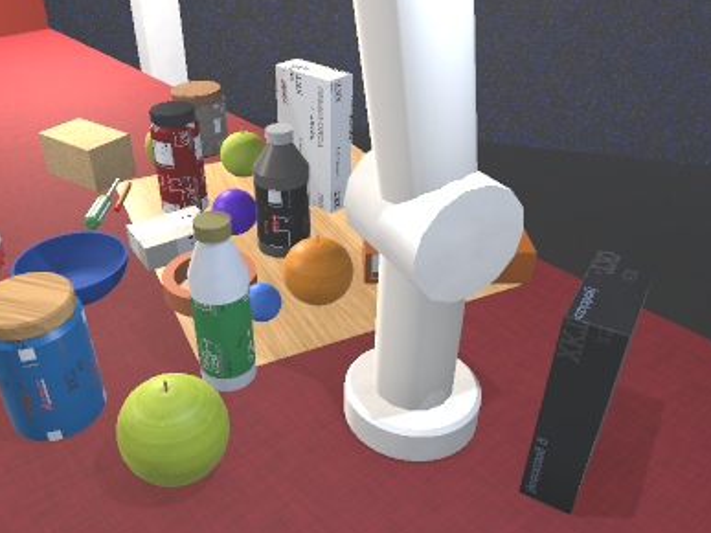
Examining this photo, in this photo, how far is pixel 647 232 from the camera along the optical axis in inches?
107.49

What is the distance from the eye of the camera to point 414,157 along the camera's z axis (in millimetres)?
387

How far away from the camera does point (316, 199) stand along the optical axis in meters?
0.849

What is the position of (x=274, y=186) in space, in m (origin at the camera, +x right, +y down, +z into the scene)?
(-0.089, -0.087, 0.700)

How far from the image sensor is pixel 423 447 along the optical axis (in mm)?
496

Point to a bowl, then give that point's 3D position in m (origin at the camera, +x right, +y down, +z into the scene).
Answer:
[78, 261], at (-0.318, -0.006, 0.711)

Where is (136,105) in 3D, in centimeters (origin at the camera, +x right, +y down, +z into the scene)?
(-41.3, -30.5, 119.0)

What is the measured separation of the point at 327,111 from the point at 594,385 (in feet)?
1.552

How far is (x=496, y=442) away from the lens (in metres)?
0.529

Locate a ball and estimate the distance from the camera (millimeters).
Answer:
(265, 302), 624 millimeters

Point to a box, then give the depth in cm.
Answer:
[318, 125], 79.1 cm

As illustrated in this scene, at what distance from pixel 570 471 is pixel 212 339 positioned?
0.286 metres

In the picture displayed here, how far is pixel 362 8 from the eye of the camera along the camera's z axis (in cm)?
34.8

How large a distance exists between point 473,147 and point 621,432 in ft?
0.940

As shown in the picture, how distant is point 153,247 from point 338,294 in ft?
0.731

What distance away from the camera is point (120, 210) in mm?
843

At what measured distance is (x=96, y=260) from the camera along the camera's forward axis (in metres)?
0.713
